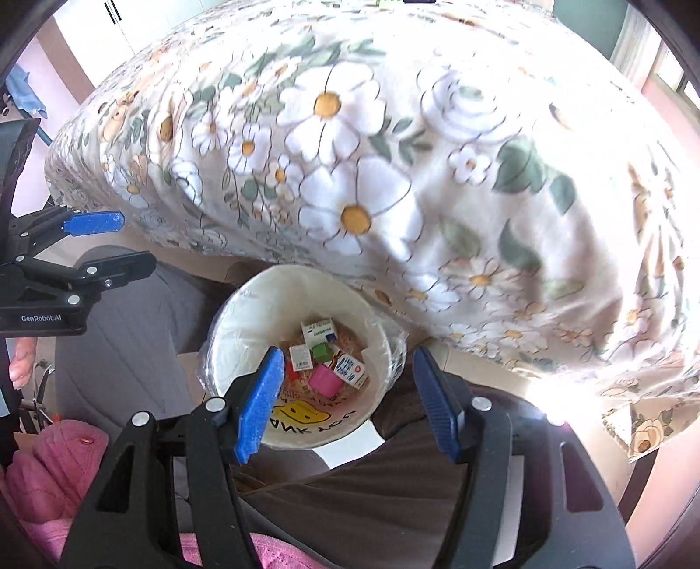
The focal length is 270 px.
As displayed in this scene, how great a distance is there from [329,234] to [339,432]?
266 millimetres

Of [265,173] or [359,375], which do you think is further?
[359,375]

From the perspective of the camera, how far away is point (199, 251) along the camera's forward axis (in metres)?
0.403

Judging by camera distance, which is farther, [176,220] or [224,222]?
[176,220]

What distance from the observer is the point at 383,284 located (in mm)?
259

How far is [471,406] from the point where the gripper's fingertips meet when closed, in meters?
0.068

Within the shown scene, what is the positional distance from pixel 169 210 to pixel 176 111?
0.466 feet

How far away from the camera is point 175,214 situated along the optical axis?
26.1cm

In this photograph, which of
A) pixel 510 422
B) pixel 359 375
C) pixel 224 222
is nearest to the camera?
pixel 510 422

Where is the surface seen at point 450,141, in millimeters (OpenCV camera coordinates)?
(56, -79, 122)

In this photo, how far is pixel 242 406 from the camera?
7.6 centimetres

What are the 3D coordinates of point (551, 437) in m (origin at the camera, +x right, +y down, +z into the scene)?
(0.063, 0.046, 0.055)

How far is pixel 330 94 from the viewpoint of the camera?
139 mm

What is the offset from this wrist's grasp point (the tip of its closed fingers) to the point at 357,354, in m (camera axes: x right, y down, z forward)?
(0.021, 0.112, 0.448)

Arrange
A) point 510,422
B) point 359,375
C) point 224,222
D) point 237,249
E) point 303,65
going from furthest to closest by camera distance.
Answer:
1. point 359,375
2. point 237,249
3. point 224,222
4. point 303,65
5. point 510,422

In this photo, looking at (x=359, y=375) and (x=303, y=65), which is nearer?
(x=303, y=65)

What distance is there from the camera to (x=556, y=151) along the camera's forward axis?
0.343 ft

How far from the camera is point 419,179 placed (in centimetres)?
13.5

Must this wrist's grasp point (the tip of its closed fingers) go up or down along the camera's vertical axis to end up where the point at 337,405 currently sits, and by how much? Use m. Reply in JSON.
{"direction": "down", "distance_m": 0.199}

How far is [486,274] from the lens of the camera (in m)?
0.162

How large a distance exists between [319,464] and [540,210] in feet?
1.935

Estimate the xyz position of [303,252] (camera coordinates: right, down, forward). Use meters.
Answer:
(-0.036, -0.029, 0.224)

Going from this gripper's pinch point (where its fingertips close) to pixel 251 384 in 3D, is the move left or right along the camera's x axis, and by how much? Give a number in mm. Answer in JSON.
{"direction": "left", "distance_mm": 36}

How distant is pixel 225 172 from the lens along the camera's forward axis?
182mm

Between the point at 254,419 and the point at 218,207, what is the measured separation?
19.2 cm

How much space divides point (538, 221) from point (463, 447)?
0.406ft

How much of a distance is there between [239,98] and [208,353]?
31.6 cm
